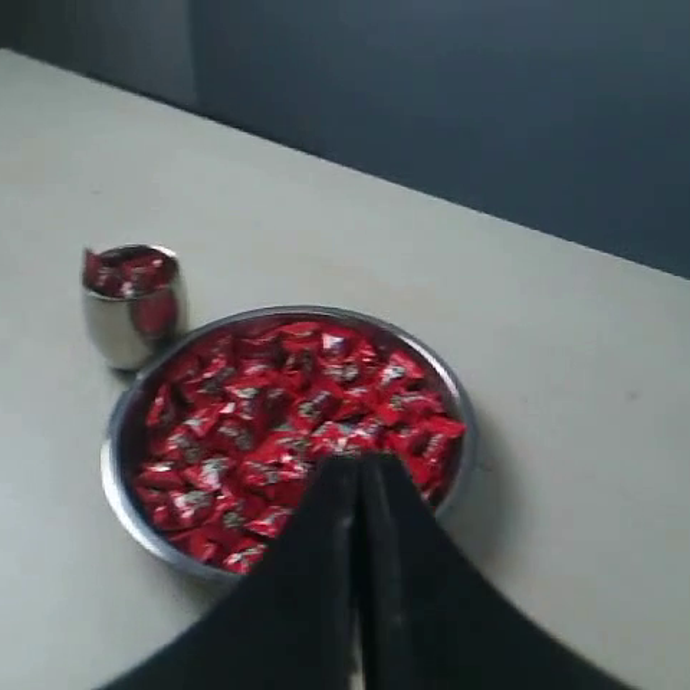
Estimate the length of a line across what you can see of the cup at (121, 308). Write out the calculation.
Physical size ≈ 6.8 cm
Opposite edges: (86, 316), (186, 296)
Size in the image = √((186 − 86)² + (316 − 296)²) = 102 px
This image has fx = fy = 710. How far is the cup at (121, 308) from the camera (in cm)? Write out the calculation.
Depth = focal length × physical size ÷ size in the image = 710 × 6.8 ÷ 102 = 47.3 cm
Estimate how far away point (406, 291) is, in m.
0.62
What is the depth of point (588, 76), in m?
0.84
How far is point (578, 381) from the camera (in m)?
0.55
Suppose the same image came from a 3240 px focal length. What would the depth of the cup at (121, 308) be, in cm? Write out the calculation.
Depth = focal length × physical size ÷ size in the image = 3240 × 6.8 ÷ 102 = 216.0 cm
